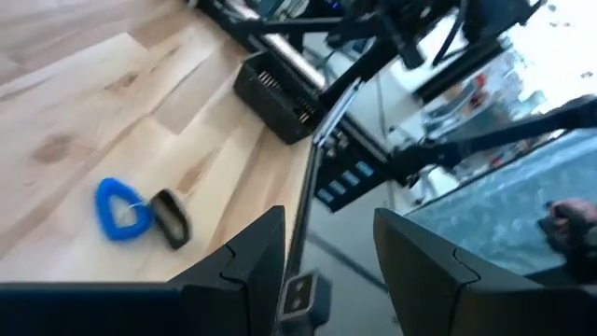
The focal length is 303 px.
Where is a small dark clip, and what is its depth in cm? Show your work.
Pixel: (170, 217)
Edge pixels: (157, 193), (186, 243)
Apparent size = sqrt((186 - 157)^2 + (243 - 193)^2) = 58 px
Physical size ≈ 5.4 cm
Depth = focal length * physical size / apparent size = 303 * 5.4 / 58 = 28.2 cm
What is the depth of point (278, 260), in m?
0.09
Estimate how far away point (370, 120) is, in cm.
338.0
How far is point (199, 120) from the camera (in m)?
0.39
